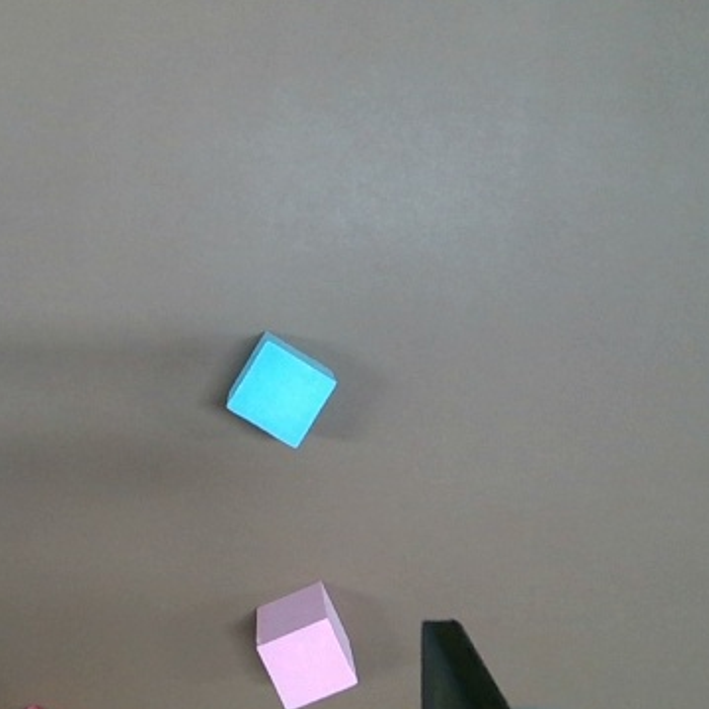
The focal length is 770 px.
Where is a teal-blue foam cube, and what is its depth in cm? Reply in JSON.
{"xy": [281, 390], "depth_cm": 55.7}
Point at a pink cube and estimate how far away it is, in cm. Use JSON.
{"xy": [305, 646], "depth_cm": 57.9}
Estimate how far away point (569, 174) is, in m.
0.59
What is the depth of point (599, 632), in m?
0.64
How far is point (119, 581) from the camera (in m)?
0.64
